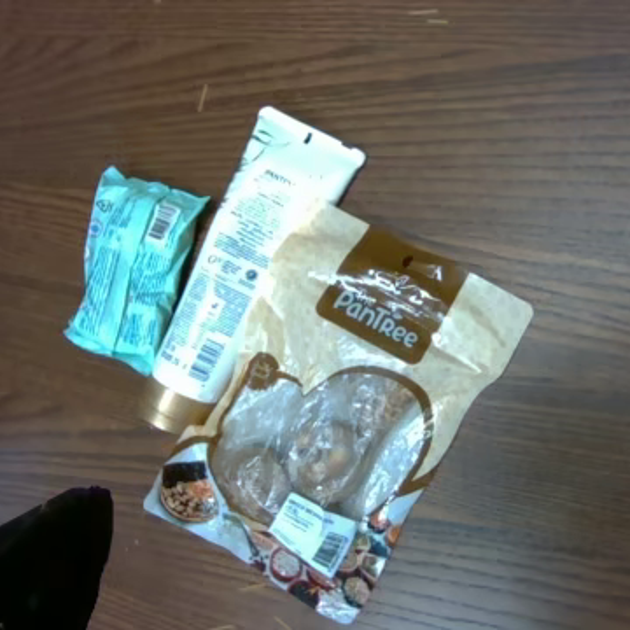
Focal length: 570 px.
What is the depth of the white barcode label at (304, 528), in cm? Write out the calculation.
Physical span: about 4.7 cm
Edges: (278, 513), (346, 552)
Apparent span = sqrt((346 - 278)^2 + (552 - 513)^2) = 78 px
Depth = focal length * physical span / apparent span = 570 * 4.7 / 78 = 34.3 cm
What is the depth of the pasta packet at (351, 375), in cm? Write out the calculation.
Physical span: about 22.1 cm
Edges: (243, 559), (424, 252)
Apparent span = sqrt((424 - 243)^2 + (559 - 252)^2) = 356 px
Depth = focal length * physical span / apparent span = 570 * 22.1 / 356 = 35.4 cm
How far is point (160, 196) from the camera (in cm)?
38.9
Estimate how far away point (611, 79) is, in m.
0.329
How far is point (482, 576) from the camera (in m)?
0.335
